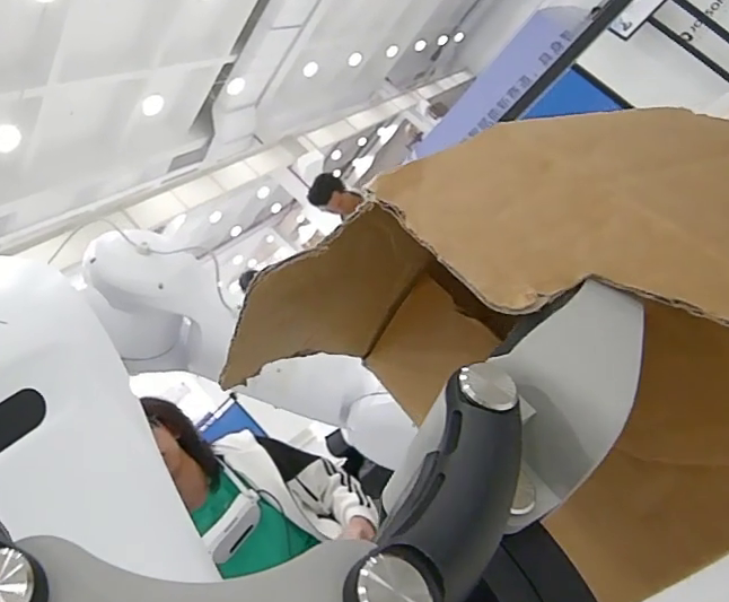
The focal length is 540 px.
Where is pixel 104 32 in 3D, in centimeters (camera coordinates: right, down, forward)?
(-190.7, -192.3, 344.1)

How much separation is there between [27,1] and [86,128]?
128.3 cm

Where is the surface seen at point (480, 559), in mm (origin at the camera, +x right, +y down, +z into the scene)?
(12, 31, 74)

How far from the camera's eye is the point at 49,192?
13.820 ft

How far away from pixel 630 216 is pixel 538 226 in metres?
0.017

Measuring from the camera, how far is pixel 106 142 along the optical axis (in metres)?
4.315

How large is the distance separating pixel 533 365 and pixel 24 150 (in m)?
4.636

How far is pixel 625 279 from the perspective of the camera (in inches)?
4.36

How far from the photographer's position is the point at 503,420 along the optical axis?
0.088 meters

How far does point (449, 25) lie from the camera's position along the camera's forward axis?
22.570 feet

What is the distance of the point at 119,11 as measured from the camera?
340.5cm

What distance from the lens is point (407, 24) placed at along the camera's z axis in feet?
21.266

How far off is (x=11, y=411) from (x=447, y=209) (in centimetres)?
27.3

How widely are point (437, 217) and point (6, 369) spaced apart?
0.269m

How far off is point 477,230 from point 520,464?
0.183ft

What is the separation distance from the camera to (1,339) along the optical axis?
27.9 centimetres

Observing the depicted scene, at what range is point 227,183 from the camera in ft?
18.659

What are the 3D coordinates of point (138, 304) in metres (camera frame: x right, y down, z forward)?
(-0.222, 0.012, 0.489)
